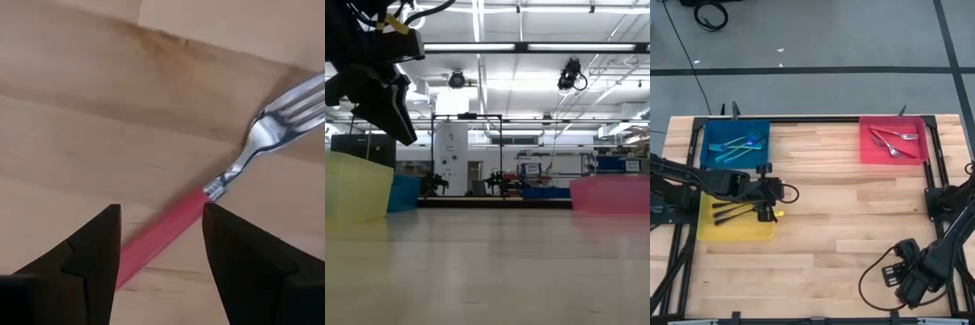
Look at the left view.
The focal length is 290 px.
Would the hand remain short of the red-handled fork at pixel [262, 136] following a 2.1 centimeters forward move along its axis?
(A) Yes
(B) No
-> A
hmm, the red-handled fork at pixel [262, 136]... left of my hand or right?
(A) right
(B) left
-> A
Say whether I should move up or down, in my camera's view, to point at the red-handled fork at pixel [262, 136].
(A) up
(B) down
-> A
